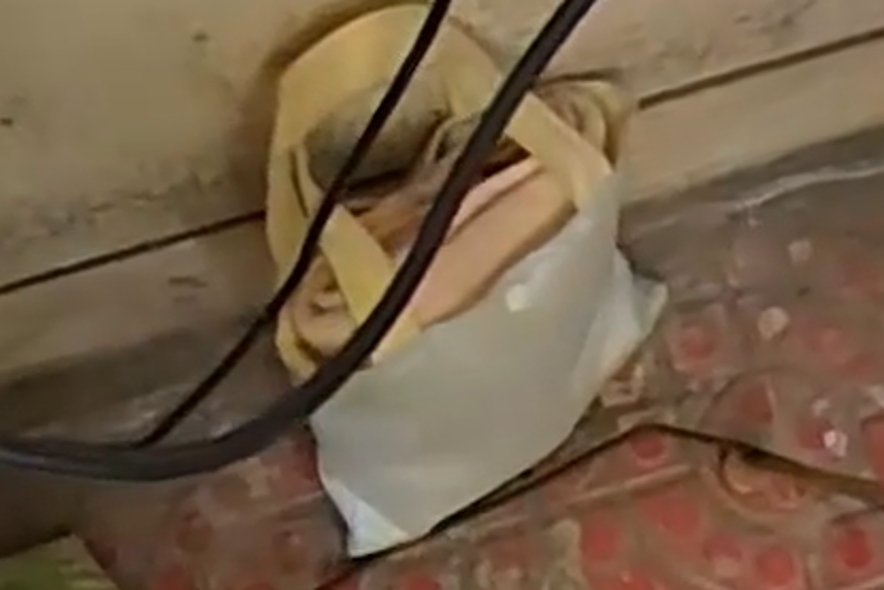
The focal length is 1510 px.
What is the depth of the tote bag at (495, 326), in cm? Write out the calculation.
Edges: (390, 1), (387, 550)
Physical size: about 23.0 cm
Apparent size = sqrt((390 - 387)^2 + (550 - 1)^2) = 549 px
Distance = focal length * physical size / apparent size = 1510 * 23.0 / 549 = 63.3 cm
